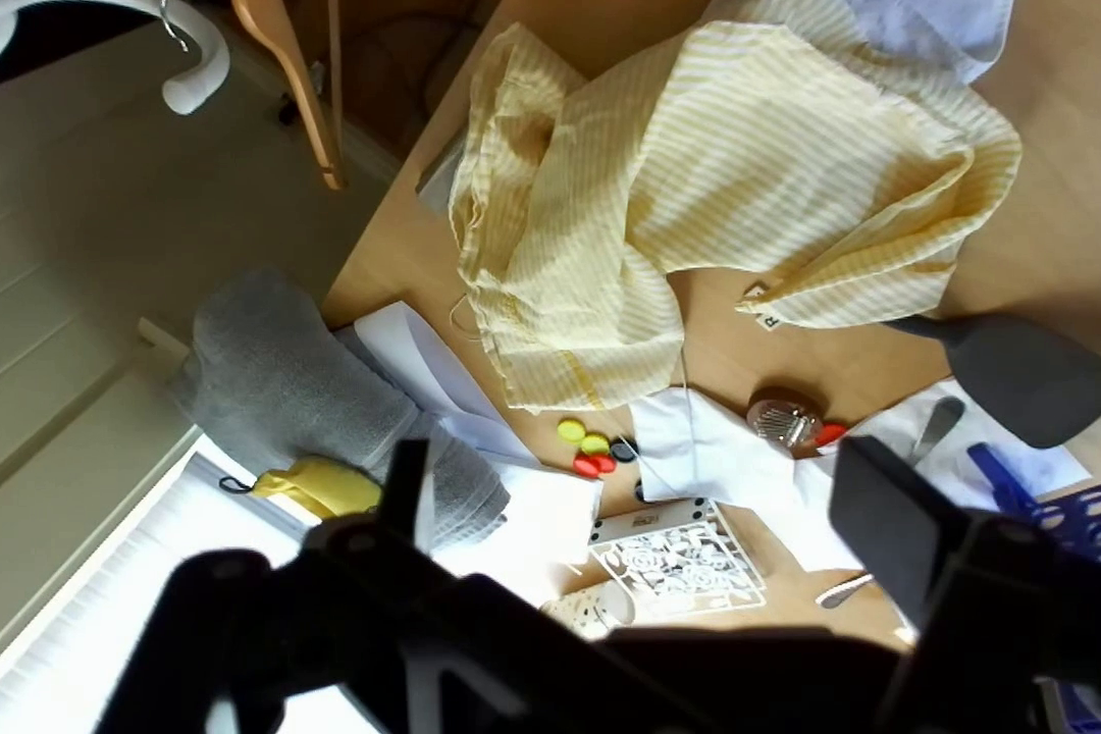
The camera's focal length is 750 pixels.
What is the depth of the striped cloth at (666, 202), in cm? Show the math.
True span ≈ 41.8 cm
Edges: (455, 230), (1018, 158)
Apparent span = √((1018 − 455)² + (230 − 158)²) = 568 px
Depth = focal length × true span / apparent span = 750 × 41.8 / 568 = 55.2 cm
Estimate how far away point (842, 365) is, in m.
0.674
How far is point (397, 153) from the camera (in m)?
1.554
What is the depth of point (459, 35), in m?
1.374
